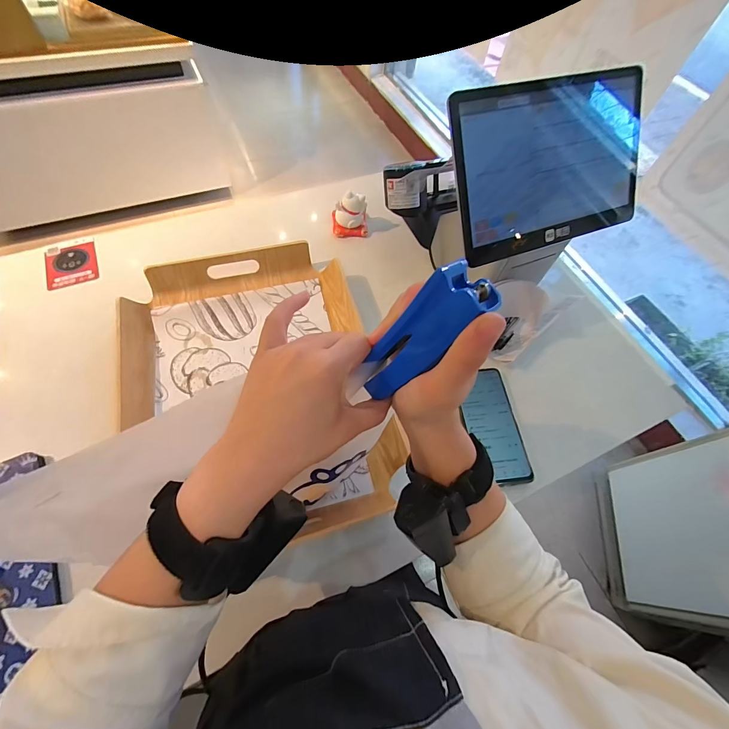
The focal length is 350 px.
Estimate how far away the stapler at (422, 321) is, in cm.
23.0
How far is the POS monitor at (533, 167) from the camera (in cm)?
43.1
